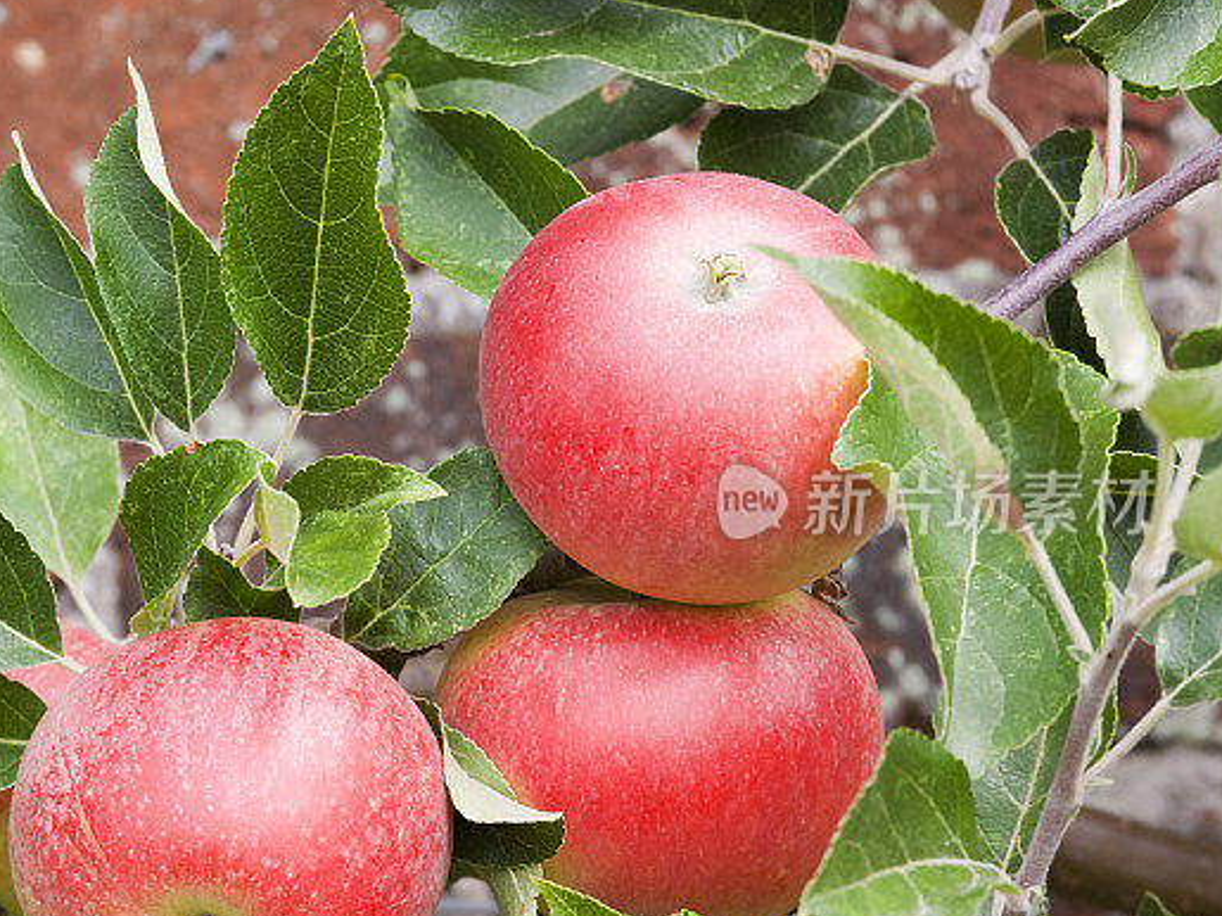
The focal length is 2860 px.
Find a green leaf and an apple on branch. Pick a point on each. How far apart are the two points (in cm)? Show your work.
Green leaf: pixel (950, 513), depth ≈ 45.6 cm
Apple on branch: pixel (672, 739), depth ≈ 49.3 cm
Difference in the image plane ≈ 5.5 cm
Depth difference = 49.3 − 45.6 = 3.7 cm
Distance = √(difference in the image plane² + depth difference²) = √(5.5² + 3.7²) = 6.6 cm
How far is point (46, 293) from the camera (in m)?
0.532
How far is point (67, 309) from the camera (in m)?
0.534
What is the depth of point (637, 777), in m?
0.493
